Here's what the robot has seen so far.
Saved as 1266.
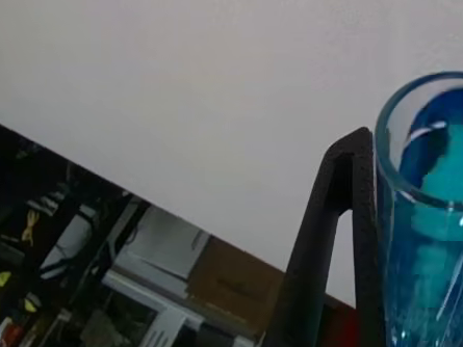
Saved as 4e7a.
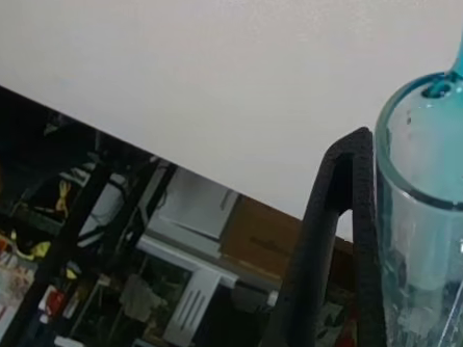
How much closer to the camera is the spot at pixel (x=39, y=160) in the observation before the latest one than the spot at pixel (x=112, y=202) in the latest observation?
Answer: 37 cm
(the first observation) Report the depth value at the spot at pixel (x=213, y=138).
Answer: 33 cm
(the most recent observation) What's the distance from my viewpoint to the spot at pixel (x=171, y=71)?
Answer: 34 cm
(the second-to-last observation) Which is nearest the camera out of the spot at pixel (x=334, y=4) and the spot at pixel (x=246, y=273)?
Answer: the spot at pixel (x=334, y=4)
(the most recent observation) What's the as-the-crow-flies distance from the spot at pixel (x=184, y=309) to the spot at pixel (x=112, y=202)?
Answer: 84 cm
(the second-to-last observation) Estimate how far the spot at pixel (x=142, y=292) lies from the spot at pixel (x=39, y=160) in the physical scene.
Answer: 107 cm
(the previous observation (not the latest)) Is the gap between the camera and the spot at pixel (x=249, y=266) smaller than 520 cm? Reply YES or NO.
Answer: YES
